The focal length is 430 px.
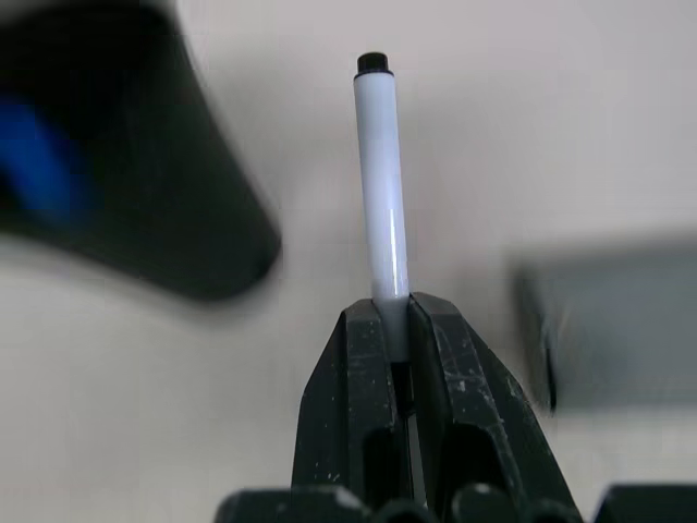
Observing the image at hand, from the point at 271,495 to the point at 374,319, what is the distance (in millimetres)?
38

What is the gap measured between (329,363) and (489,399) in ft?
0.085

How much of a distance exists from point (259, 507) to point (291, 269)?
6.11 inches

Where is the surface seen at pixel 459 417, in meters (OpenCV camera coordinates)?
(0.015, 0.021, 0.060)

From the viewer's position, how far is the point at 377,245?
3.73 inches

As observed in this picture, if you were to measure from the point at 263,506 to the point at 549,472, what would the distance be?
0.126 ft

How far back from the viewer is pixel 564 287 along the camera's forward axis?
155 millimetres

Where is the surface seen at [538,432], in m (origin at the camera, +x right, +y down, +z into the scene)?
(0.027, 0.024, 0.061)

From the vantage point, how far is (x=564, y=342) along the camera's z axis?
0.149 metres

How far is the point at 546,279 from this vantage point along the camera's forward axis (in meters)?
0.156

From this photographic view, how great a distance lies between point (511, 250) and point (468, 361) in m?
0.122

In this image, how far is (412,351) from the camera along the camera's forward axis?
0.086m

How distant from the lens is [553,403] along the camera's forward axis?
159 mm

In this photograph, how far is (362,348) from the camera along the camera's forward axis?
0.234 ft

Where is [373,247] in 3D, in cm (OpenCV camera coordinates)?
(0.5, -0.4, 9.6)

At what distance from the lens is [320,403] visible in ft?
0.211

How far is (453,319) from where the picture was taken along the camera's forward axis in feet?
0.257
